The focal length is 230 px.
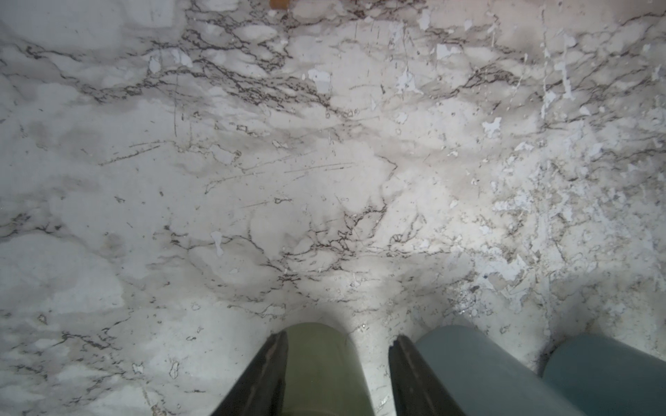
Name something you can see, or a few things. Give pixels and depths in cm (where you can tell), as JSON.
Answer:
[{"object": "blue canister", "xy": [475, 367], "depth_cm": 12.4}, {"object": "green canister", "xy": [320, 370]}]

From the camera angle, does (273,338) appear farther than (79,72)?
No

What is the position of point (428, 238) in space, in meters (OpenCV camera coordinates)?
(0.065, 0.018, 0.165)

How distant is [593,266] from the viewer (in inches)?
6.91

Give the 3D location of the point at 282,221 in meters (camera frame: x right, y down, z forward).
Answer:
(-0.036, 0.006, 0.156)

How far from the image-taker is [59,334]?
14.8 cm

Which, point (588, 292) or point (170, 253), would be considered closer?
point (170, 253)

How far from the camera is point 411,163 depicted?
0.530 ft

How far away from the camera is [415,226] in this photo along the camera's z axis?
164mm

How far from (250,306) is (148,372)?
3.07 inches

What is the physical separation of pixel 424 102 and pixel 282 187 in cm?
11.1

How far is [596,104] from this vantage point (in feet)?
0.558

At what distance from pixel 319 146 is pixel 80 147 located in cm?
14.8

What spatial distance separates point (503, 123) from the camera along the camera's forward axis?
16.5cm

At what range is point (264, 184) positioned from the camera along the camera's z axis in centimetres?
15.4

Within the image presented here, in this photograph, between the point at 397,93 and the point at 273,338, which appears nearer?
the point at 273,338

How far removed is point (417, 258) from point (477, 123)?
0.322 feet

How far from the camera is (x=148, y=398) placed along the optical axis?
154mm
